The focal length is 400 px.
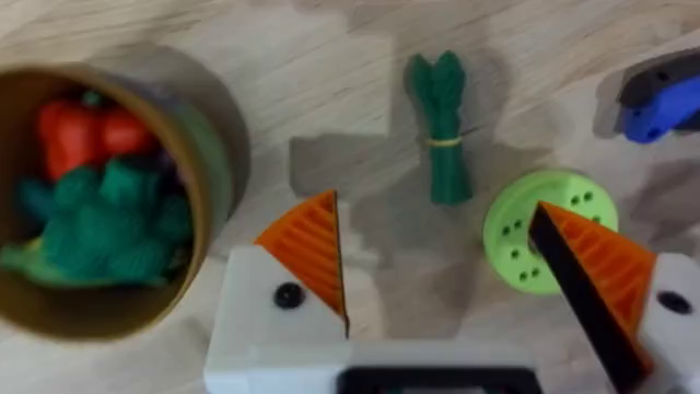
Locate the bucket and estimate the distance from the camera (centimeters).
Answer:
[208, 153], 21.2 centimeters

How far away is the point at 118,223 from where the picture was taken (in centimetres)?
18.5

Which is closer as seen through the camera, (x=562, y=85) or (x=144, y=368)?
(x=562, y=85)

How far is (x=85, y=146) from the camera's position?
21.5 cm

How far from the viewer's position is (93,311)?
229 mm

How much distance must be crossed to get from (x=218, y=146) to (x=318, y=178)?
0.254ft

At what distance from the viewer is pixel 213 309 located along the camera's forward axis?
0.316m

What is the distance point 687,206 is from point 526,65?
160 mm

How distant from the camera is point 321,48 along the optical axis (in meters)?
0.260

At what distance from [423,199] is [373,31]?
11.9 centimetres

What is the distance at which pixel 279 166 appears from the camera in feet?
0.924

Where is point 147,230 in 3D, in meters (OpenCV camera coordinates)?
(-0.100, 0.015, 0.199)

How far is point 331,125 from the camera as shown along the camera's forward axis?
0.273m

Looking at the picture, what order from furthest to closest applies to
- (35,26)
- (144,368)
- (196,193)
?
1. (144,368)
2. (35,26)
3. (196,193)

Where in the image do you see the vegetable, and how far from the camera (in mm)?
[442,125], 251 mm

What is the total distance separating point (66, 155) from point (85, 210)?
5.7 cm

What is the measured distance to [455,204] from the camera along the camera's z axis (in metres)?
0.288

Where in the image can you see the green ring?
(508,209)

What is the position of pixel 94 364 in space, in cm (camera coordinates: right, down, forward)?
(-21.2, 13.8, 33.4)

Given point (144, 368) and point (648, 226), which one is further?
point (144, 368)
